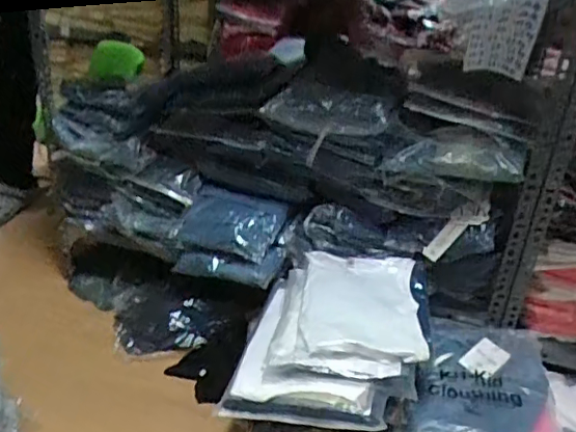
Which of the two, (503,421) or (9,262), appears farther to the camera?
(9,262)

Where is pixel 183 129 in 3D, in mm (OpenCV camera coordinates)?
(-216, -179, 1196)

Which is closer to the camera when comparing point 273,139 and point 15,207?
point 273,139

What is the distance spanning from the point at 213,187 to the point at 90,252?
1.149 ft

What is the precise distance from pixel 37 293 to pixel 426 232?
34.49 inches

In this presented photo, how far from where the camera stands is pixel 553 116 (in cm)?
98.7

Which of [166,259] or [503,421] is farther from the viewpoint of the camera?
[166,259]

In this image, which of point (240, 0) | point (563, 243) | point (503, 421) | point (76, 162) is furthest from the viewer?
point (240, 0)

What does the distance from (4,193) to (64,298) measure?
42.0 centimetres

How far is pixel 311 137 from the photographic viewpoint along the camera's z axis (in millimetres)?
1089

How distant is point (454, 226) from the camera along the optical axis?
106.0 cm

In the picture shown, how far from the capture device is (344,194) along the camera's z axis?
1.154 metres

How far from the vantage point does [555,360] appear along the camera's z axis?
44.40 inches

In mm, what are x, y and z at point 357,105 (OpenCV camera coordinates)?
(117, -186, 977)

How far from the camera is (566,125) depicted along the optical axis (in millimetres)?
981

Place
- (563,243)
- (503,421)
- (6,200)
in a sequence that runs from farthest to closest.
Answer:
(6,200) > (563,243) > (503,421)

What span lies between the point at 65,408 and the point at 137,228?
15.20 inches

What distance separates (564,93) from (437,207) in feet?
0.958

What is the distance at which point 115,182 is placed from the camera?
1.248 metres

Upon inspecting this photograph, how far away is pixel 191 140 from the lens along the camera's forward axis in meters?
1.208

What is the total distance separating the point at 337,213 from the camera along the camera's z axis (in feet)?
3.754

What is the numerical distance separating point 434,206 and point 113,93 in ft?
2.284

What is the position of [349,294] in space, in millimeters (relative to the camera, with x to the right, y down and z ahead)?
(107, 137, 1017)
